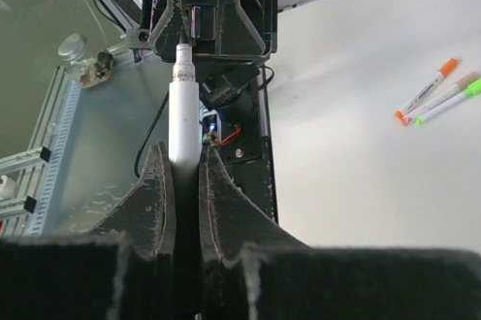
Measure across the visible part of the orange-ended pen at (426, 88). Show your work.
Real size ≈ 12.5 cm
Opposite edges: (397, 118), (456, 60)
Size in the image = sqrt((456 - 397)^2 + (118 - 60)^2) = 83 px
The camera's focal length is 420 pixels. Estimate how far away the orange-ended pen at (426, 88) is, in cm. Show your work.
Depth = focal length * real size / size in the image = 420 * 12.5 / 83 = 63.3 cm
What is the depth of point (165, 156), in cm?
12.5
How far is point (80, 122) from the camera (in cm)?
95.4
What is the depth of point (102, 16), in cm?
99.7
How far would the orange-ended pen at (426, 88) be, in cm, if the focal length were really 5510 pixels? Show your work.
Depth = focal length * real size / size in the image = 5510 * 12.5 / 83 = 829.8 cm
